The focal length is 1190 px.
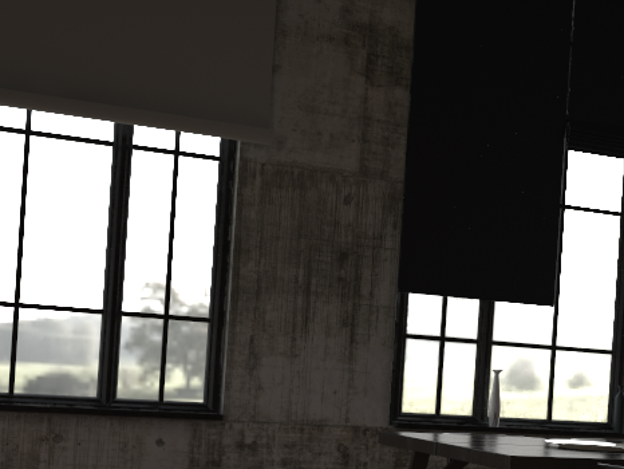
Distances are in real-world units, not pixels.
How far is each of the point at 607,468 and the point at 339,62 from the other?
3.86m

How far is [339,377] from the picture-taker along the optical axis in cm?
787

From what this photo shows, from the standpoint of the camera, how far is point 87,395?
7465 mm

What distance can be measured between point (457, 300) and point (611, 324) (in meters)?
1.28

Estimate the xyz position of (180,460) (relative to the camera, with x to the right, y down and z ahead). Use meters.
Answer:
(-0.83, 1.42, 7.49)

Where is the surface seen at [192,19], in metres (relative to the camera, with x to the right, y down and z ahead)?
(-0.72, -1.32, 7.73)

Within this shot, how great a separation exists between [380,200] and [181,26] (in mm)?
1670

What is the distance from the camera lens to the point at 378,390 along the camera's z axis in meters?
7.94

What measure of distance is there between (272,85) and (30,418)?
2.59 metres

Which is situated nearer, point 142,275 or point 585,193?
point 142,275

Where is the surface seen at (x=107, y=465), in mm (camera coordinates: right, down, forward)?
(-1248, 1417, 7360)

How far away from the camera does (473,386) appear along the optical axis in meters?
8.28

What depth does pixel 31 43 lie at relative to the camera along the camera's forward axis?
7425 mm

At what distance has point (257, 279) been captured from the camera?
7.76 m

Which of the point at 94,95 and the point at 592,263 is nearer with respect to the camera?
the point at 94,95

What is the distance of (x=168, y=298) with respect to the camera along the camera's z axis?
25.1ft

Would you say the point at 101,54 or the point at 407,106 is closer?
the point at 101,54

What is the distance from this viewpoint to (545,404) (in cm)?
844

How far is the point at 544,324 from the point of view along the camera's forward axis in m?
8.49

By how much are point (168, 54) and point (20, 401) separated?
90.6 inches

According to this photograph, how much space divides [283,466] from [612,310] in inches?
110
